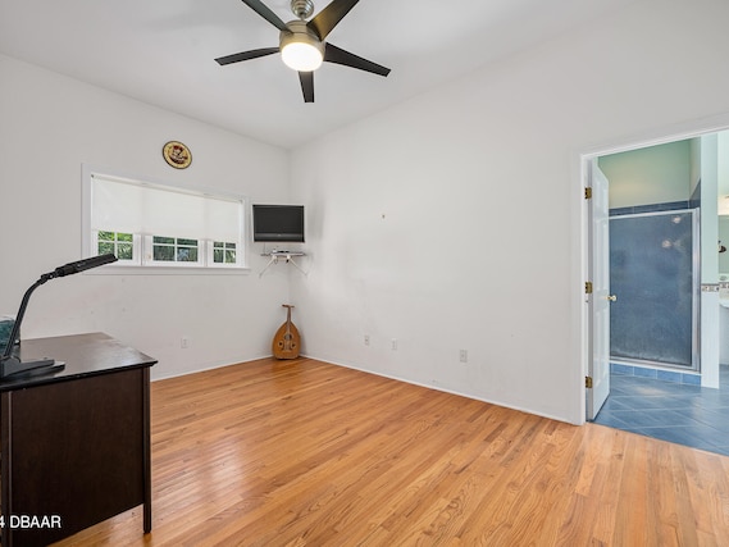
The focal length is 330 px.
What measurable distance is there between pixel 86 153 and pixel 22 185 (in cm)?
58

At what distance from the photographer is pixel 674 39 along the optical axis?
2144mm

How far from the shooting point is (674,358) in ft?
12.8

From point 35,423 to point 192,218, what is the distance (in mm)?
3176

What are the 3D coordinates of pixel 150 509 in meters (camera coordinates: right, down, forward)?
(-0.95, 1.05, 1.49)

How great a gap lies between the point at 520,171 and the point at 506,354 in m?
1.58

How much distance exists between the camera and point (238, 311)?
14.3 feet

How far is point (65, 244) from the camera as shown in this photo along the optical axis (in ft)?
10.3

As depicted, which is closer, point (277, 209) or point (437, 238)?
point (437, 238)

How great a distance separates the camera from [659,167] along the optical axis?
4111 mm

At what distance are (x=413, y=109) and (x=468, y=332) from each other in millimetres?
2369

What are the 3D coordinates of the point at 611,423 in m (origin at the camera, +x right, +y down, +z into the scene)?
(1.94, 1.18, 2.60)

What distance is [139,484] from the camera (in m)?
1.51

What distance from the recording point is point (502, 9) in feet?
7.63

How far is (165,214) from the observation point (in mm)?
3848

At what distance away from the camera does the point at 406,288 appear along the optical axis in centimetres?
361

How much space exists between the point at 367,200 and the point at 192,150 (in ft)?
7.03

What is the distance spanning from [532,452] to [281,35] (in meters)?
3.17

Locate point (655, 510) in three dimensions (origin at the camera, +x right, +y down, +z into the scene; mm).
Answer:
(1414, 1152, 1606)

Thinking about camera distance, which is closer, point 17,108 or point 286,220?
point 17,108

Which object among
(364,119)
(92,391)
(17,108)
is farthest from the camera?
(364,119)

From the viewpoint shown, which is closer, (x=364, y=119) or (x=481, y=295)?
(x=481, y=295)

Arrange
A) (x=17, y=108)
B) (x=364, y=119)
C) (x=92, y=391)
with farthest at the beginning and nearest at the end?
1. (x=364, y=119)
2. (x=17, y=108)
3. (x=92, y=391)
